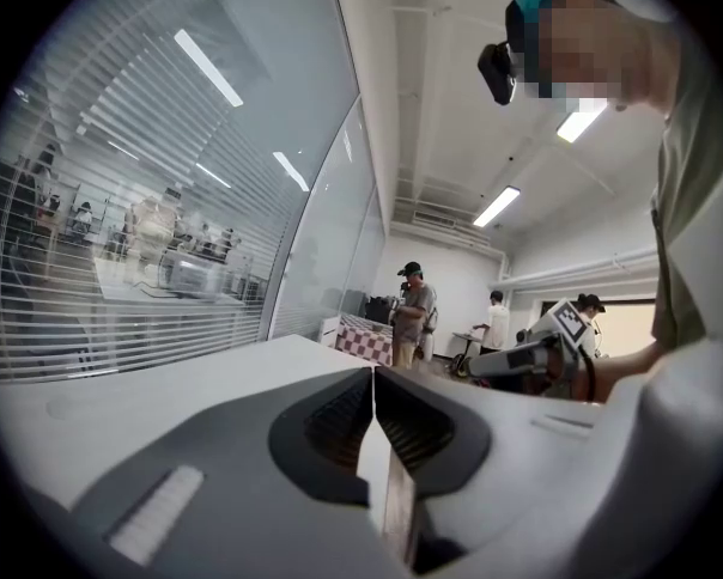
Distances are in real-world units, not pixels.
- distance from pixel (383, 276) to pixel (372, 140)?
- 9.9 ft
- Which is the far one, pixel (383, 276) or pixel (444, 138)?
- pixel (383, 276)
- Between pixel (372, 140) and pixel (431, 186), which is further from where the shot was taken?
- pixel (431, 186)
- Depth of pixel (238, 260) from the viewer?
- 1.9 ft
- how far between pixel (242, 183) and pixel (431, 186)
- 11.4 ft
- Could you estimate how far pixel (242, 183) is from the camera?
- 1.6 ft
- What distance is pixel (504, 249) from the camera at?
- 11.1 ft
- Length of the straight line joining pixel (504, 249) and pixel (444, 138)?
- 9.3 ft
